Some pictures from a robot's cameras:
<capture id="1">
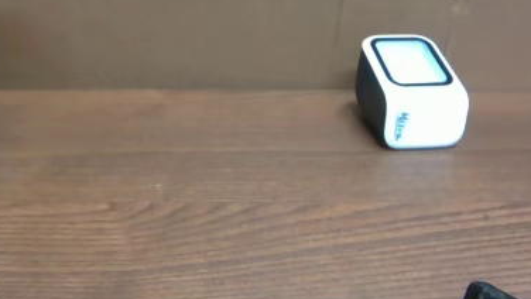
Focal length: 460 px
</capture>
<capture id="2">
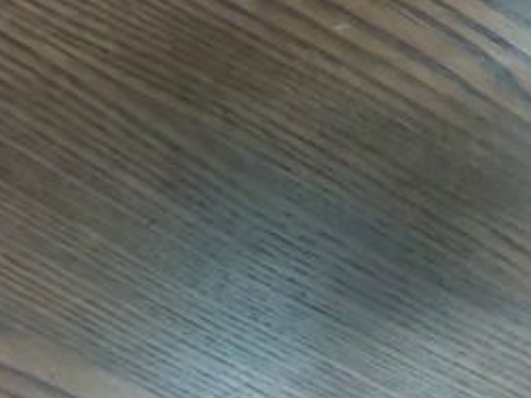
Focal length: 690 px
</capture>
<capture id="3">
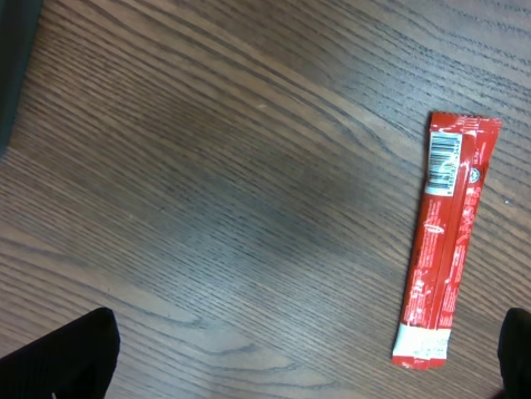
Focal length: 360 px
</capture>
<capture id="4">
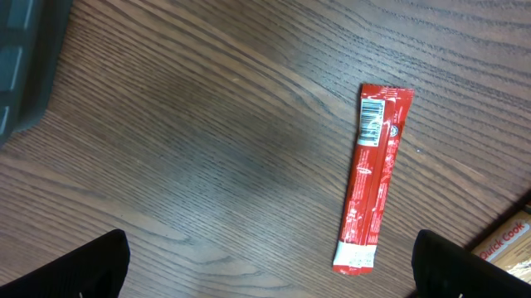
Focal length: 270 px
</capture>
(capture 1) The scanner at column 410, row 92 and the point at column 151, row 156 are 265 mm apart.
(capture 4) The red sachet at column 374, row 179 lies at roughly 203 mm from the camera.
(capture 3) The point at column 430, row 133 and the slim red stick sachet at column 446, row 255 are 70 mm apart.
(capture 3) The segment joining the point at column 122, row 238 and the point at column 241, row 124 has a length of 102 mm.
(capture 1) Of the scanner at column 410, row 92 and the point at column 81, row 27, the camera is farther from the point at column 81, row 27.
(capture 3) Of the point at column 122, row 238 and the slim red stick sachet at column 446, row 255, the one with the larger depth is the point at column 122, row 238.
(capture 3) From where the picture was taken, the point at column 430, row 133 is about 181 mm away.
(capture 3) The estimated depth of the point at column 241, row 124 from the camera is 199 mm.
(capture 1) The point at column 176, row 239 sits 353 mm from the camera.
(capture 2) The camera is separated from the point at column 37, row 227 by 237 mm.
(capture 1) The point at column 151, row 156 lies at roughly 454 mm from the camera.
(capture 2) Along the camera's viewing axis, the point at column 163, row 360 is 239 mm out.
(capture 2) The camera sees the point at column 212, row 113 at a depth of 210 mm.
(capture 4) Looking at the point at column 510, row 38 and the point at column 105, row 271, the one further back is the point at column 510, row 38.
